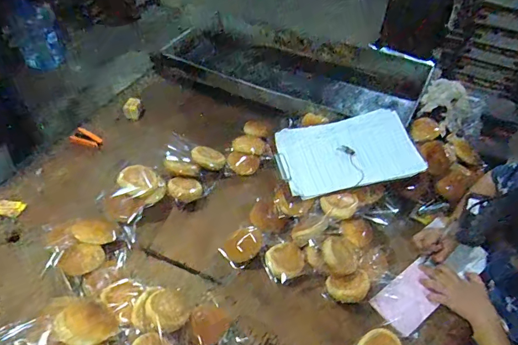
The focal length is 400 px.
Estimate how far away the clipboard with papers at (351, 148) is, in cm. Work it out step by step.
Edge pixels: (278, 168), (411, 139)
True span ≈ 34.6 cm
Apparent span = √((411 − 278)² + (168 − 139)²) = 136 px
Depth = focal length × true span / apparent span = 400 × 34.6 / 136 = 101.8 cm
